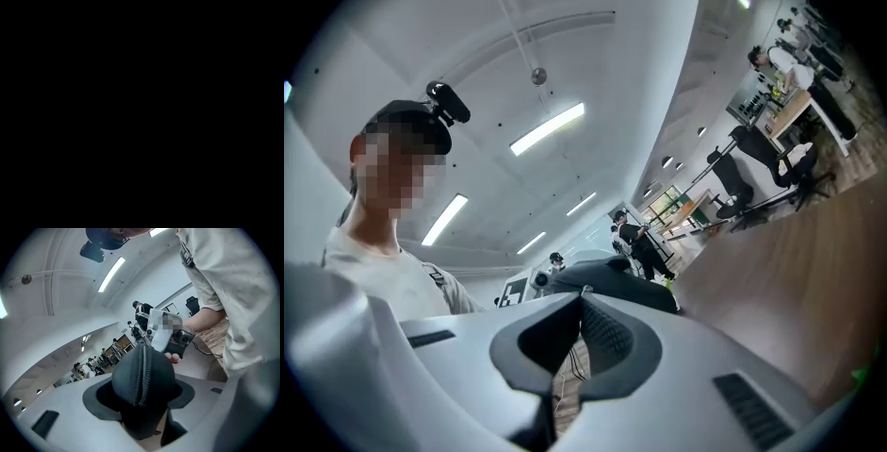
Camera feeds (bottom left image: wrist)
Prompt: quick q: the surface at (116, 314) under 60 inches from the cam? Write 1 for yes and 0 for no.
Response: 0

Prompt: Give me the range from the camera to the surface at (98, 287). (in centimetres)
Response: 194.5

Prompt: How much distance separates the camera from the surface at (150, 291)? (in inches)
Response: 95.8

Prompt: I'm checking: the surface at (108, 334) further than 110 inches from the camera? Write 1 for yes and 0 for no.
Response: 1

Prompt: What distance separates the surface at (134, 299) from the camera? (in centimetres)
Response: 282.1

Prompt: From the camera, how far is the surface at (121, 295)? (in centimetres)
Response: 293.5

